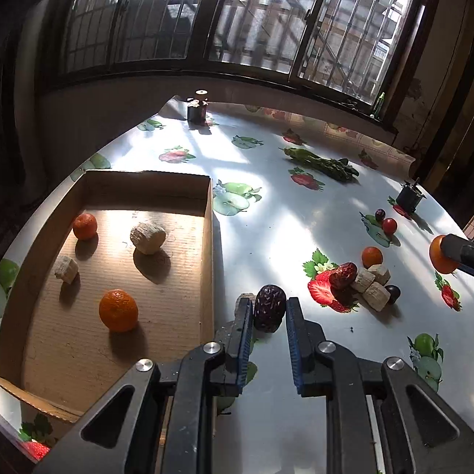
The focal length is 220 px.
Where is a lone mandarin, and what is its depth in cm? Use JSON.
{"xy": [372, 257], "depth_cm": 28.6}
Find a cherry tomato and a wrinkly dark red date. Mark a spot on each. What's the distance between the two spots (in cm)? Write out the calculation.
Cherry tomato: pixel (389, 226), depth ≈ 36.8 cm
Wrinkly dark red date: pixel (269, 308), depth ≈ 11.5 cm
Difference across the image ≈ 23.0 cm
Depth difference = 36.8 − 11.5 = 25.3 cm
Total distance = √(difference across the image² + depth difference²) = √(23.0² + 25.3²) = 34.2 cm
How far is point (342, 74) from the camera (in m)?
1.063
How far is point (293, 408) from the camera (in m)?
0.151
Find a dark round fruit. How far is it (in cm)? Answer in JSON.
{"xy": [392, 290], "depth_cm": 25.0}
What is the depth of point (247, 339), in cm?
8.6
